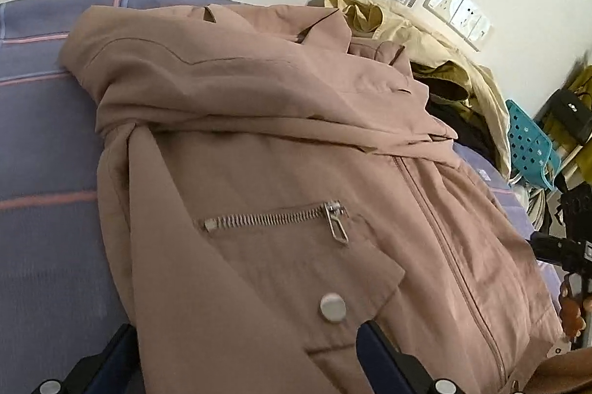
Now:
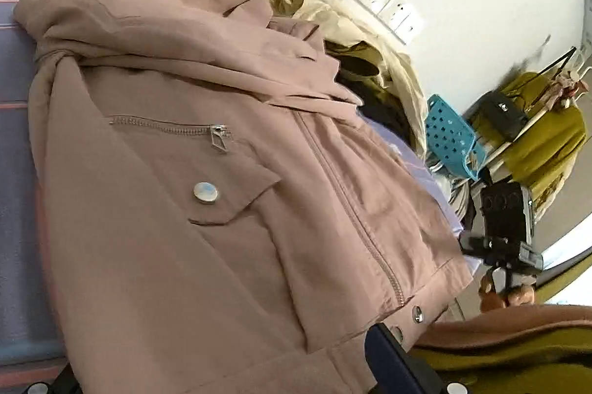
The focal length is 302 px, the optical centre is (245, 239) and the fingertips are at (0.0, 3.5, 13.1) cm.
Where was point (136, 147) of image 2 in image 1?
[245, 263]
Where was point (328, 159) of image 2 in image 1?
[437, 219]
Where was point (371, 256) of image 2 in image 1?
[481, 336]
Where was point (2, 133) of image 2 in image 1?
[70, 242]
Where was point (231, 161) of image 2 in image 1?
[353, 253]
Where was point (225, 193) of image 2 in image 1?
[352, 304]
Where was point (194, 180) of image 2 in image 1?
[317, 294]
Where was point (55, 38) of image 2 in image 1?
[119, 104]
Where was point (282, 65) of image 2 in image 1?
[380, 104]
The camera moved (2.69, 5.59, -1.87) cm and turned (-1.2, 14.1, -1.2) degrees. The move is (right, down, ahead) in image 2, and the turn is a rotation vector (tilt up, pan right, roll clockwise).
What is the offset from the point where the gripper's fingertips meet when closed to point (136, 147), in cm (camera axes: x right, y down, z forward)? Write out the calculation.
Same point in image 1: (245, 263)
Lens distortion: too large to triangulate
Depth by eye ≈ 15.5 cm
Right of the camera ≈ -6.1 cm
Down from the camera ≈ -5.1 cm
From the fingertips = (right, down, depth) - fingertips = (-6.1, -5.1, 15.5) - (0.0, 3.5, 13.1) = (-6.1, -8.6, 2.4) cm
Would closing now pinch that exact spot? no
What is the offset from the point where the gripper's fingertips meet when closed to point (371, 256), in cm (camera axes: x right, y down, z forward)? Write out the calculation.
Same point in image 1: (481, 336)
Lens distortion: too large to triangulate
Depth by eye ≈ 19.6 cm
Right of the camera ≈ 8.7 cm
Down from the camera ≈ 1.2 cm
From the fingertips = (right, down, depth) - fingertips = (8.7, 1.2, 19.6) - (0.0, 3.5, 13.1) = (8.7, -2.3, 6.5) cm
Would closing now pinch that exact spot? no
